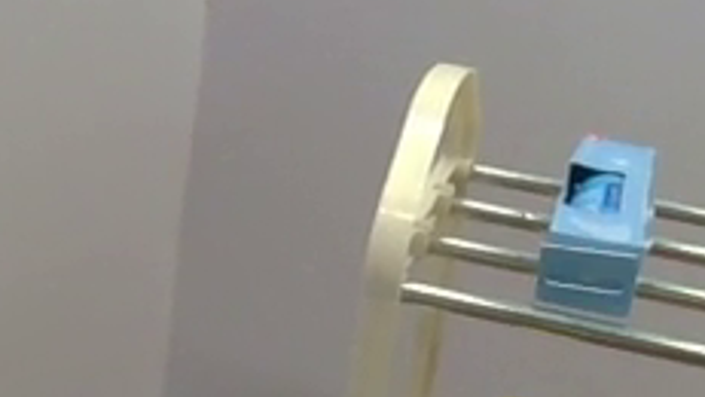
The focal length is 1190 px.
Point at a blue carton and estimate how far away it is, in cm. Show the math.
Pixel: (599, 230)
Edge pixels: (552, 215), (647, 239)
Size in the image = √((647 - 552)² + (239 - 215)²) = 98 px
True size ≈ 3.9 cm
Depth = focal length · true size / size in the image = 1190 · 3.9 / 98 = 47.4 cm
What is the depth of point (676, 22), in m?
0.727
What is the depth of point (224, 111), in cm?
82.2
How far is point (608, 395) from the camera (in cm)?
81.7
